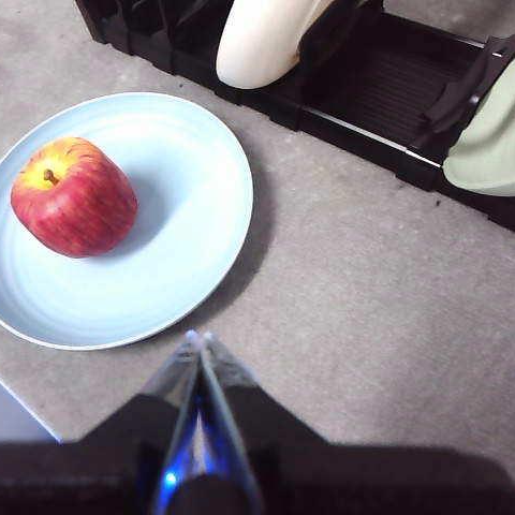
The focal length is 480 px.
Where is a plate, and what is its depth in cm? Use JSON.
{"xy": [172, 237], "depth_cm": 32.7}
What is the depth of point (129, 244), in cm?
33.2
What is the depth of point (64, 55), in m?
0.440
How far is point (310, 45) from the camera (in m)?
0.294
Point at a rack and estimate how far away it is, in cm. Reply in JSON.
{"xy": [364, 97], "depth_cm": 34.7}
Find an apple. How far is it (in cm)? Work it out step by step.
Location: (75, 197)
Edges: (31, 156), (118, 243)
Size in pixels = sqrt((118 - 31)^2 + (243 - 156)^2) = 123 px
Real size: about 7.5 cm
Depth = focal length * real size / size in pixels = 480 * 7.5 / 123 = 29.3 cm
